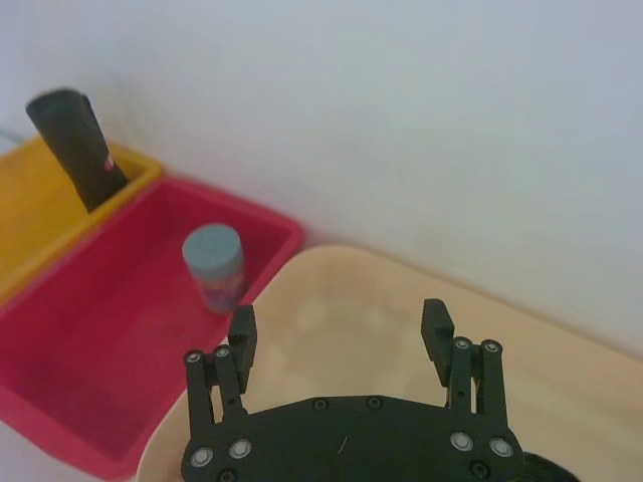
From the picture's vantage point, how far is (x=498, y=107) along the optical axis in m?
0.227

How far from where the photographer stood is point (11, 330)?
316 mm

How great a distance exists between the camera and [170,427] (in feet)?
0.826

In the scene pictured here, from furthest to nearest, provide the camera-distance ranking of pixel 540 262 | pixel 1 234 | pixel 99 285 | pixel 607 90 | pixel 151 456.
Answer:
1. pixel 1 234
2. pixel 99 285
3. pixel 540 262
4. pixel 151 456
5. pixel 607 90

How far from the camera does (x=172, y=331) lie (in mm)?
372

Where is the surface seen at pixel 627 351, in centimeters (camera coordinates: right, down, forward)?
(23.0, 8.5, 29.6)

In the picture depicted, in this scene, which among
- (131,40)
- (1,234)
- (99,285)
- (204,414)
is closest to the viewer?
(204,414)

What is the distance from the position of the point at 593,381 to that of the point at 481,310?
9.8cm

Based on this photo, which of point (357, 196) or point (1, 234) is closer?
point (357, 196)

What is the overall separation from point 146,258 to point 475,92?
14.17 inches

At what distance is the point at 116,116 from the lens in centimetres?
42.9

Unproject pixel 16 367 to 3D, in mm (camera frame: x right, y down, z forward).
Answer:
(-259, 107, 330)

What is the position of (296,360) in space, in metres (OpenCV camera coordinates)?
(-0.024, 0.109, 0.357)

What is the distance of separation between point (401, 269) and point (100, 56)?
348 mm

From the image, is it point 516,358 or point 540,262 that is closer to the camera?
point 540,262

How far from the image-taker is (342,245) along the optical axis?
346 mm

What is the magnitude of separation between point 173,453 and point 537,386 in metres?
0.286

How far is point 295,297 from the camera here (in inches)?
14.17

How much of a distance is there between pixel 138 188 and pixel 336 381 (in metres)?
0.278

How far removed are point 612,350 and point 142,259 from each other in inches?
16.91

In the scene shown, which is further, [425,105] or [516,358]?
[516,358]

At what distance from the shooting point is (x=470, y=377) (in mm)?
139

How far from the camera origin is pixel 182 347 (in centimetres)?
36.0
